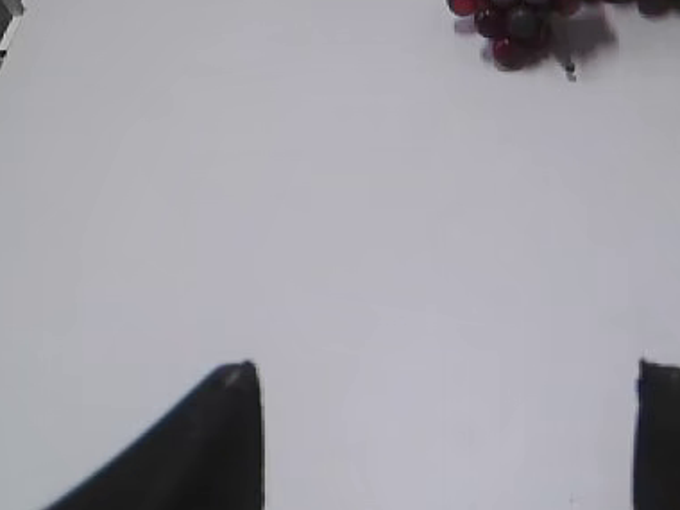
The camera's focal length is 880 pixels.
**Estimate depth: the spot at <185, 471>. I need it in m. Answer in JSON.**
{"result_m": 0.093}

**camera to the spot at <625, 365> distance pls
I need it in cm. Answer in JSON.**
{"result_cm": 35.7}

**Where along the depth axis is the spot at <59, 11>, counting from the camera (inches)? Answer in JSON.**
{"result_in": 21.6}

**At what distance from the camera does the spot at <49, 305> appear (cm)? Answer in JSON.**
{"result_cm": 42.4}

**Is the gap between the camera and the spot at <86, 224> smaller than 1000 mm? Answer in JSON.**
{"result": true}

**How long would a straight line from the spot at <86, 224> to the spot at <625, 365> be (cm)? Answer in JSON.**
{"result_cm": 26.5}

